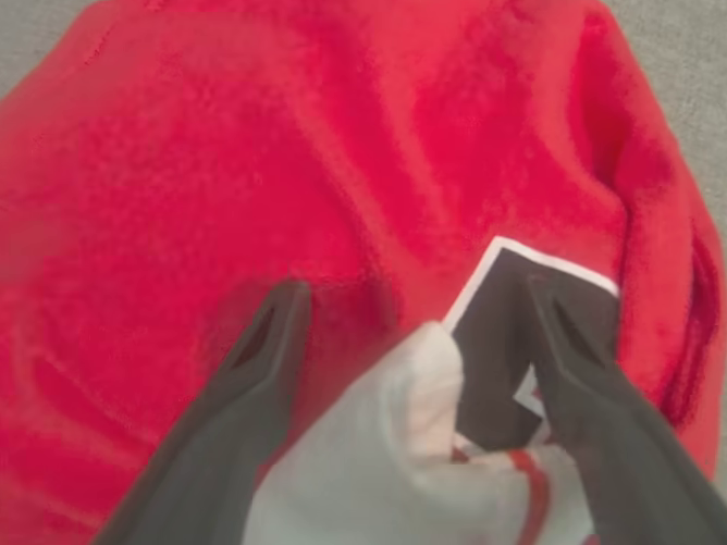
Prompt: Could you estimate how far the point at [711, 65] is from the camera in inches?
Response: 6 inches

Prompt: Compute the depth of the point at [33, 12] in camera coordinates. Report lengths in inches.
Response: 6 inches

Prompt: Tell me the distance from the viewpoint to the point at [192, 485]. Report lengths in inches.
Response: 3 inches

Prompt: Is the separation between the point at [640, 470] and the camera under 2 inches? (yes/no)
Response: no

Prompt: how far is the point at [33, 12] from the point at [187, 523] in real life
Report lengths in inches.
Response: 6 inches

Prompt: Length of the straight line joining the point at [640, 470] and the point at [711, 65] in inches?
Response: 6 inches

